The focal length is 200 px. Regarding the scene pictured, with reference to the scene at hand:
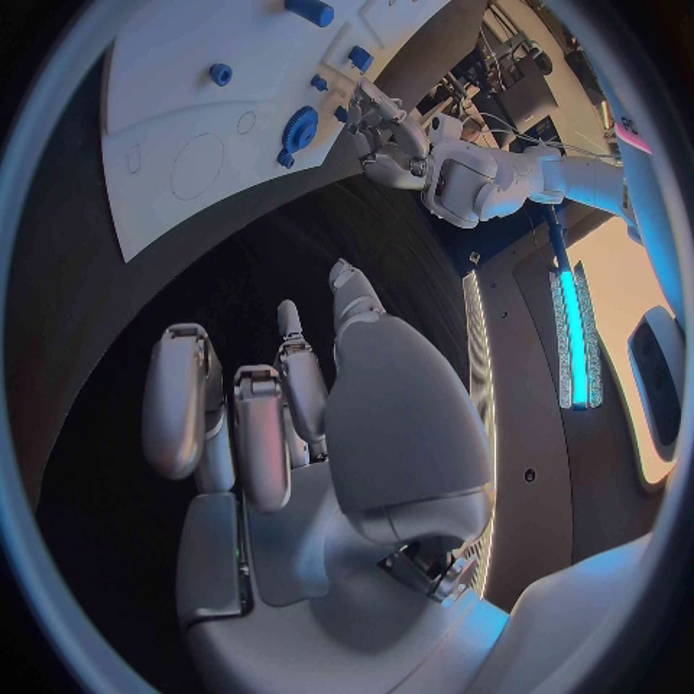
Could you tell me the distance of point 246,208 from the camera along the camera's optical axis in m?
0.286

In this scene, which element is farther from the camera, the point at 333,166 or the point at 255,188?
the point at 333,166

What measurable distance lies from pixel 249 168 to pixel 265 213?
0.155m

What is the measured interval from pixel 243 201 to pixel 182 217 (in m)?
0.131

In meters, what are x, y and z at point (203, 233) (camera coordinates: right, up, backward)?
(-0.202, 0.133, -0.226)

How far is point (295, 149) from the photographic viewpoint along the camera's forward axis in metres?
0.227

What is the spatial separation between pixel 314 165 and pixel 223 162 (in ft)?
0.832

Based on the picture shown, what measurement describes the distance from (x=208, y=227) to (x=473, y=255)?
3371mm

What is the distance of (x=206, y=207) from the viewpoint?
0.181 meters

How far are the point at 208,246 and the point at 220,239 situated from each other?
0.084ft

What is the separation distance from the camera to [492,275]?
2.249 m

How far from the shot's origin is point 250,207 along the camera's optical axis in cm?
29.5

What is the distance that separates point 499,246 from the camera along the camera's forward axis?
7.724 ft

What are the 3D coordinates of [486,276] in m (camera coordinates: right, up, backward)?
(2.135, 0.824, -2.340)

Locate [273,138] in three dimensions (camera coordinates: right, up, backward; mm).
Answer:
(-87, 218, -190)

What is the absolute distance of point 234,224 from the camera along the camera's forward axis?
0.288 metres

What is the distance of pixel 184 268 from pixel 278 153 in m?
0.196

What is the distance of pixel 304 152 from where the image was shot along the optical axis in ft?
0.912

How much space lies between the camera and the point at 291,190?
37.2 cm

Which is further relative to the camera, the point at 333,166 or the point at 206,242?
the point at 333,166
